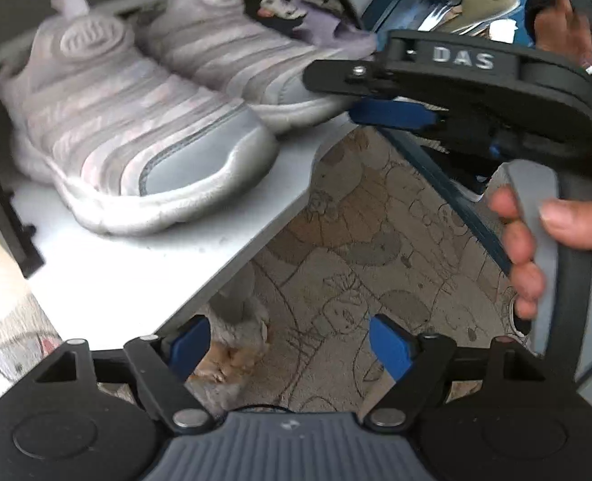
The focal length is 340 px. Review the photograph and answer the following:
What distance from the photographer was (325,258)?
52.5 centimetres

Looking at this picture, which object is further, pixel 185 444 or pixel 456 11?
pixel 456 11

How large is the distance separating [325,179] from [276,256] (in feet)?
0.618

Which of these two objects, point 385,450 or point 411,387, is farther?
point 411,387

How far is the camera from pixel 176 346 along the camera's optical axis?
0.345ft

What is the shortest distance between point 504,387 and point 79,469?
9.0 centimetres

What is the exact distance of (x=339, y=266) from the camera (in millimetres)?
529

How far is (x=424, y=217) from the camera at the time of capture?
0.671 metres

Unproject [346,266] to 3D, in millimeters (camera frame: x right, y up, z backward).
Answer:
(81, -41, -535)

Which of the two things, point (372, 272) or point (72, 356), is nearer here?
point (72, 356)

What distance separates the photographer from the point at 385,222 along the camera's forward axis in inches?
24.20

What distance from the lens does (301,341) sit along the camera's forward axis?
1.479 feet

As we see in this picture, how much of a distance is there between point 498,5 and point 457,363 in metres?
0.948

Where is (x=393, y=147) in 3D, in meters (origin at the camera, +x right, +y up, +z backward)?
(0.225, 0.215, -0.733)

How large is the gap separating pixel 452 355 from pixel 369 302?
448 mm

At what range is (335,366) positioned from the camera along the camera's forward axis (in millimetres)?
452

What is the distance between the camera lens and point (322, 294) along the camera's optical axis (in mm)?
495
